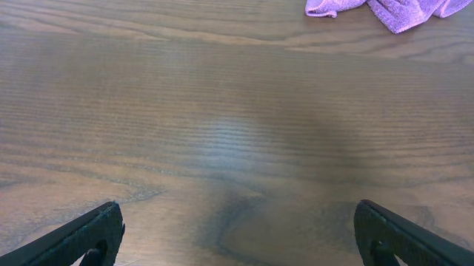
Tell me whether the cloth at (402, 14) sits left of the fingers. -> No
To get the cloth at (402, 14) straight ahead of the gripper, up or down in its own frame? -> Up
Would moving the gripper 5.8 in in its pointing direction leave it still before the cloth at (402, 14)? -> Yes
